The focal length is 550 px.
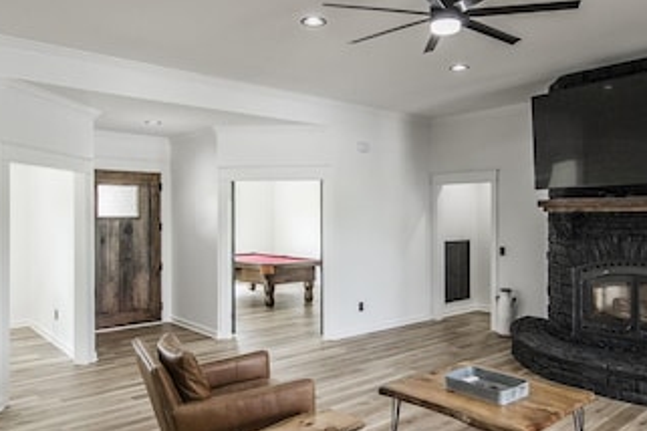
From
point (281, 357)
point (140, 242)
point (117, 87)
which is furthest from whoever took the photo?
point (140, 242)

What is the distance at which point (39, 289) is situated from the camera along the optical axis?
288 inches

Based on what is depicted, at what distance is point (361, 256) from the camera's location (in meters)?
7.20

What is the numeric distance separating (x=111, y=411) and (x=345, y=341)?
295 centimetres

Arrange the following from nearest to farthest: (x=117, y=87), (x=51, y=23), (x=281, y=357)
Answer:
(x=51, y=23), (x=117, y=87), (x=281, y=357)

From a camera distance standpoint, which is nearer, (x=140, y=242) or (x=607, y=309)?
(x=607, y=309)

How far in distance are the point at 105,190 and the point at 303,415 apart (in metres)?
5.48

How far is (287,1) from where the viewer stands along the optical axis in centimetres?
357

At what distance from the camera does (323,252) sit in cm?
701

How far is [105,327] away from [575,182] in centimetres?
603

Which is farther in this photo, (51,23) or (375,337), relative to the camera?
(375,337)

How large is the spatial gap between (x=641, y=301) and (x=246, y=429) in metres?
3.85

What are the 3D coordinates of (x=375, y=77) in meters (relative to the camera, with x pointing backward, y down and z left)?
(-5.57, -1.43, -0.55)

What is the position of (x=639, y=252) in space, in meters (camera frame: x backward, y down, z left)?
(-4.87, 0.33, -2.90)

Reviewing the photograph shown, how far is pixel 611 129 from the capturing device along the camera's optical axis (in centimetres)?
476

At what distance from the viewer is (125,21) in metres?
4.03

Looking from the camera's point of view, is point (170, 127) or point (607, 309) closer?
point (607, 309)

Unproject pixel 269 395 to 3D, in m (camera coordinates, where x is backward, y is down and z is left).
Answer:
(-3.09, 0.98, 0.29)

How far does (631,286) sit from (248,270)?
5819mm

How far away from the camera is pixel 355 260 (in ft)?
23.4

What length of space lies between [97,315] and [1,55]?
153 inches

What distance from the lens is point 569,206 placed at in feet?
16.9

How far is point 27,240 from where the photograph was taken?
7.70m
